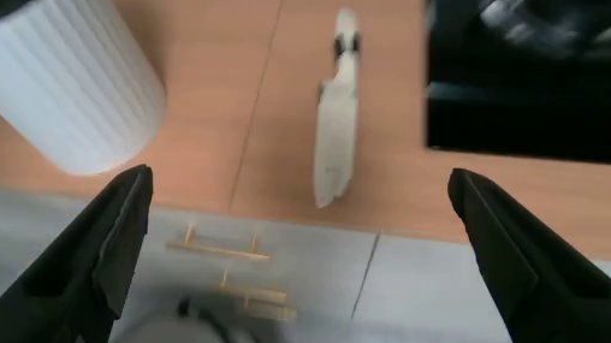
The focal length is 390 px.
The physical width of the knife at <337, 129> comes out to 4.5cm.
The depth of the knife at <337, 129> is 42.3cm.
